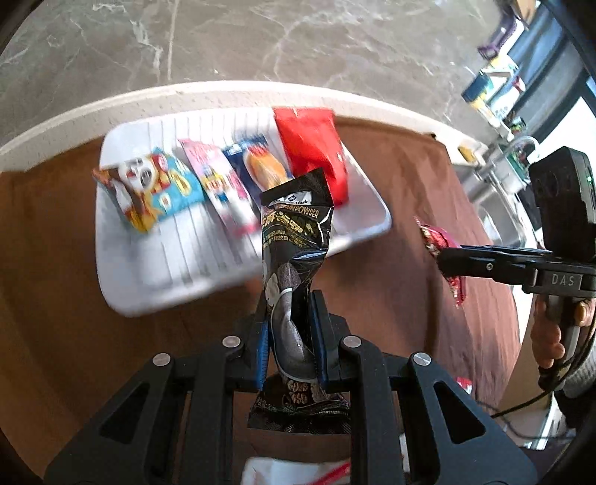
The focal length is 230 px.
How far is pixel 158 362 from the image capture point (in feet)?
0.198

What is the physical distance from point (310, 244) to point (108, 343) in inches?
7.34

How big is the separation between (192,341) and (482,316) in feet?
1.277

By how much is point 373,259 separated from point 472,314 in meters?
0.187

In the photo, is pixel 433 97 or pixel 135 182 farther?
pixel 433 97

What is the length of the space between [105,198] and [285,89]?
0.808 feet

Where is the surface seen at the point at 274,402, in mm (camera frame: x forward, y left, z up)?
(83, 8, -72)

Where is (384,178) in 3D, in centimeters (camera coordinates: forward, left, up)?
(35.6, -15.3, 10.0)

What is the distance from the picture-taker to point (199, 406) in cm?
4.5

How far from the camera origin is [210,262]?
206 mm

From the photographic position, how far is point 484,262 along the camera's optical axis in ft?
0.400

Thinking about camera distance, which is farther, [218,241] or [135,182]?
[218,241]

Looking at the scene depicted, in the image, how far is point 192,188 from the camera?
0.204 metres

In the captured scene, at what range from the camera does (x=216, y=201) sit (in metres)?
0.211

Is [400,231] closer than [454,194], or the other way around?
[400,231]

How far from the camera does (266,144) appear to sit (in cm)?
26.9

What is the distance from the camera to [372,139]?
15.79 inches

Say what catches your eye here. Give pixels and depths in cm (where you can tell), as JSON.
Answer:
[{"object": "pink packet", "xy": [220, 183], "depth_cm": 21.9}, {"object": "white tray", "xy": [123, 269], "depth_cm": 15.1}, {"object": "blue cartoon packet", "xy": [157, 187]}, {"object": "brown cloth", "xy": [410, 179], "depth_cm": 38.6}, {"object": "red bag", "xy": [313, 149], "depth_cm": 23.5}, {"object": "black snack packet", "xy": [296, 239], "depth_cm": 10.8}]
